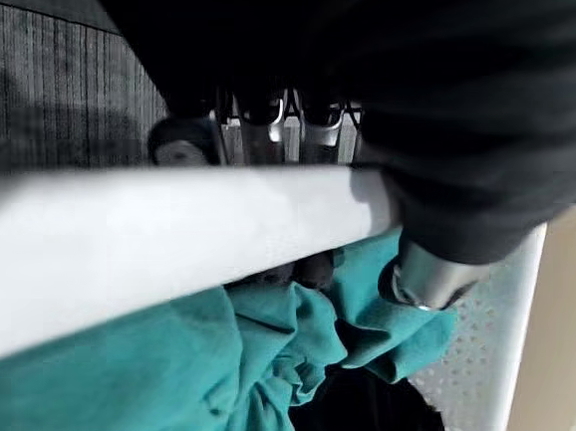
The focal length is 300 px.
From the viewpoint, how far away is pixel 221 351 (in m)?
0.10

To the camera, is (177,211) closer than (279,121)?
Yes

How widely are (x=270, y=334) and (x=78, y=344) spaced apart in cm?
6.4

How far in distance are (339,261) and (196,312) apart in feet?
0.20

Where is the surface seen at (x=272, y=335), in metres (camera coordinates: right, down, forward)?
(-0.006, 0.050, 0.122)

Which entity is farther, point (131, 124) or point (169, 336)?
point (131, 124)

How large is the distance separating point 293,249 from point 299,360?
0.10m

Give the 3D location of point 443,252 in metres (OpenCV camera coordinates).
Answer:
(0.034, 0.008, 0.063)

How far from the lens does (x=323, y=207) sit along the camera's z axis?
67mm

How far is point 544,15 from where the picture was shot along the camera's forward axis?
0.098ft

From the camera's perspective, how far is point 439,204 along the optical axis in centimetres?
5.5

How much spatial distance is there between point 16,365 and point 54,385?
0.01 meters

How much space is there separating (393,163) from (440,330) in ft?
0.54

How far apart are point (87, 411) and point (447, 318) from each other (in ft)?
0.60

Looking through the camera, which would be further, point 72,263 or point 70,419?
point 70,419

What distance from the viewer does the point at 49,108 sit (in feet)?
1.73

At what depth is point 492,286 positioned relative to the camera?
196 mm

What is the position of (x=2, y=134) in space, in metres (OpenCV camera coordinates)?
(-0.445, -0.125, 0.496)

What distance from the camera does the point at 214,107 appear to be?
10.0 centimetres

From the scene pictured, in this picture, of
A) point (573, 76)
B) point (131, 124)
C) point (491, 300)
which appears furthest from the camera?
point (131, 124)

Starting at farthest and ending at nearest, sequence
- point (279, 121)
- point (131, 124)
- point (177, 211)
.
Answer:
point (131, 124) > point (279, 121) > point (177, 211)

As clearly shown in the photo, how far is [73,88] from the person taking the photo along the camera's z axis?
0.55 m

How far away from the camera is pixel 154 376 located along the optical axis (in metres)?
0.09
